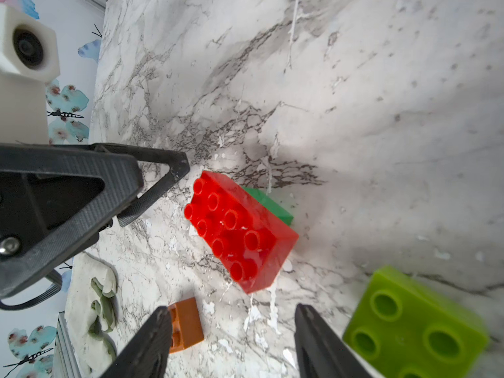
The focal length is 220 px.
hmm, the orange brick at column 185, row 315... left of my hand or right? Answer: left
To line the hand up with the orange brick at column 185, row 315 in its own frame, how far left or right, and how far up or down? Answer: left: 0.035 m, down: 0.074 m
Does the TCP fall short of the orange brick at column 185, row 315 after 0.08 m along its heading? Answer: nope
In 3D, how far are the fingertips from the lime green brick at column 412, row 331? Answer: about 0.065 m
